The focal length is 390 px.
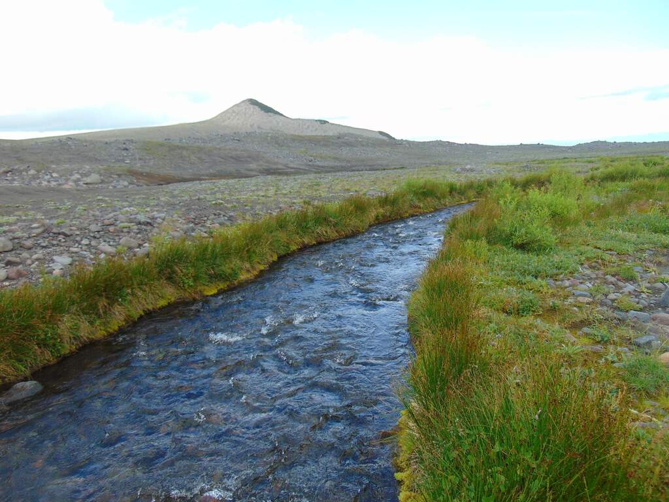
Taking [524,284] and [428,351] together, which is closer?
[428,351]

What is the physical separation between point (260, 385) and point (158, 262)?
4412 millimetres

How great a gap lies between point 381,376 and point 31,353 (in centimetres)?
532

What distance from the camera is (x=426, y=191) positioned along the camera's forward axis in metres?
20.3

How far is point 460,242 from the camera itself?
9.97 m

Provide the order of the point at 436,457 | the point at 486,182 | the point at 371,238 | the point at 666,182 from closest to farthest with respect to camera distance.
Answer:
the point at 436,457 → the point at 371,238 → the point at 666,182 → the point at 486,182

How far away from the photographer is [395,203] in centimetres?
1805

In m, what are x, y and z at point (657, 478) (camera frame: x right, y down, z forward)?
(1.97, 1.39, 2.40)

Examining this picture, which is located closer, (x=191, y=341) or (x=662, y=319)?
(x=662, y=319)

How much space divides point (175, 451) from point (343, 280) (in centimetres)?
598

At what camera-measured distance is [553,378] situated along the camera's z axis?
288 centimetres

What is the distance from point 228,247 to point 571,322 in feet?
25.2

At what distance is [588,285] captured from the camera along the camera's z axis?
22.5ft

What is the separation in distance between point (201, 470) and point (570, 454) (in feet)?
11.5

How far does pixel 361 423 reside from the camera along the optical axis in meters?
4.73

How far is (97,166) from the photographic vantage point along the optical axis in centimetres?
2481

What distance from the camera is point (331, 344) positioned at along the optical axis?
263 inches

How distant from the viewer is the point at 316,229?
13391 millimetres

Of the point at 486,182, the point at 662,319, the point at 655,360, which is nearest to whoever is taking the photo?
the point at 655,360

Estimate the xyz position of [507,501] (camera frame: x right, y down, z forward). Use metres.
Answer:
(1.03, 1.49, 2.35)

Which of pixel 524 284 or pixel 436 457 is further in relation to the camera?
pixel 524 284

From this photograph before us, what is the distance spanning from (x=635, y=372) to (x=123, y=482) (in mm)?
5453

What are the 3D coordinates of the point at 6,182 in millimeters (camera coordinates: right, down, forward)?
(-16260, -3381, 19500)
